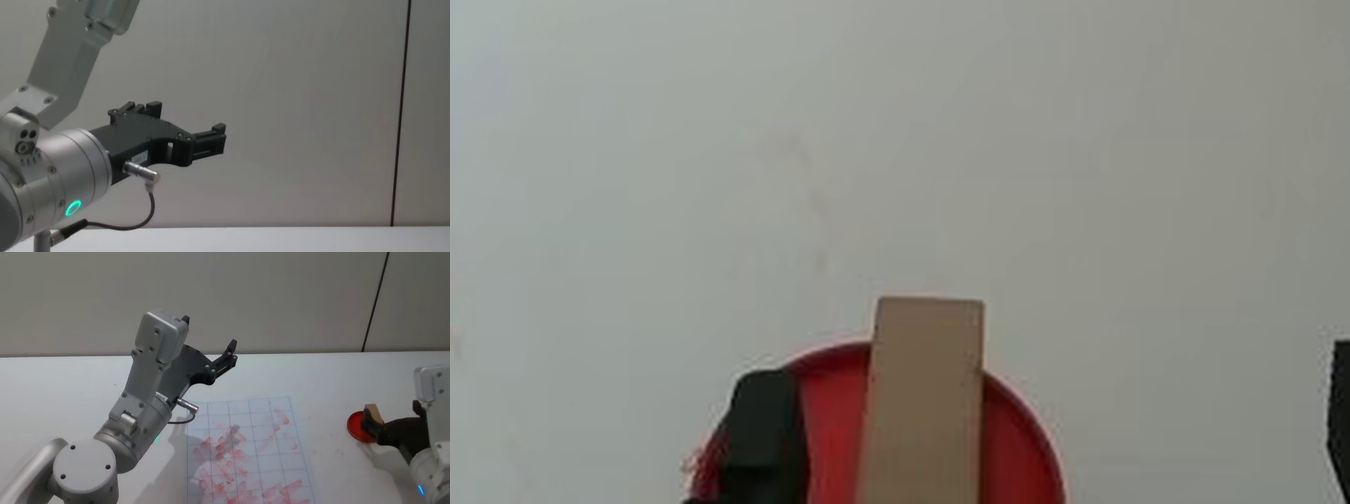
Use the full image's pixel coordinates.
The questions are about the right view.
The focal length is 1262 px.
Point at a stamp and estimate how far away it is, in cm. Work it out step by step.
Location: (920, 464)
Edges: (858, 466), (982, 473)
Size in the image = √((982 - 858)² + (473 - 466)²) = 124 px
Actual size ≈ 1.9 cm
Distance = focal length · actual size / size in the image = 1262 · 1.9 / 124 = 19.3 cm
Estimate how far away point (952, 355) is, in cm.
21.1
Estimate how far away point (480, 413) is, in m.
0.236
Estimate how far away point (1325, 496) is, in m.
0.244
